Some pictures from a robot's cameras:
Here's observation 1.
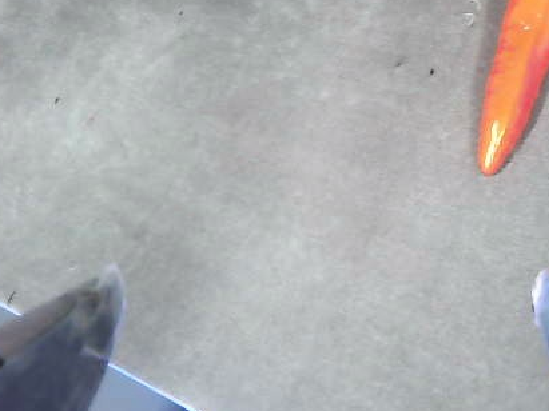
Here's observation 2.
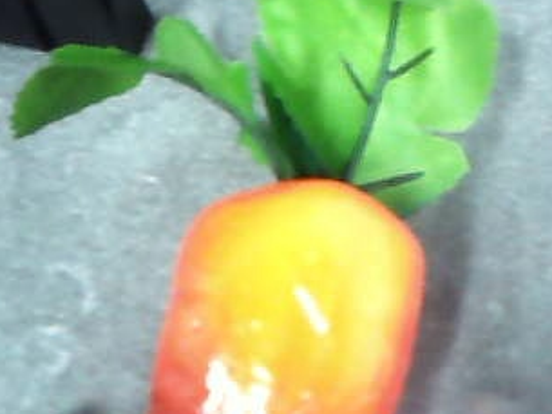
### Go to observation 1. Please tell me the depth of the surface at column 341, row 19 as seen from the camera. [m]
0.428 m

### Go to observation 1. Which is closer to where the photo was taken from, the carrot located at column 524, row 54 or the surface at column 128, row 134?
the carrot located at column 524, row 54

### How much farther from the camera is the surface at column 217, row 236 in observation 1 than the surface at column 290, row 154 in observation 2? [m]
0.272 m

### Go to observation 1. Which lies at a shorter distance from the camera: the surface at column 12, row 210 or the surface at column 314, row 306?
the surface at column 314, row 306

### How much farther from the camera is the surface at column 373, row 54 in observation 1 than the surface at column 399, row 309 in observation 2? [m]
0.290 m

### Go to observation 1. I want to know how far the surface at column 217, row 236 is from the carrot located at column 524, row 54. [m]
0.224 m

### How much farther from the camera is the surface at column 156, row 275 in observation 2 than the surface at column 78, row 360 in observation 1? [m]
0.042 m

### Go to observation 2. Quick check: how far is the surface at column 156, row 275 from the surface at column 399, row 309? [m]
0.056 m

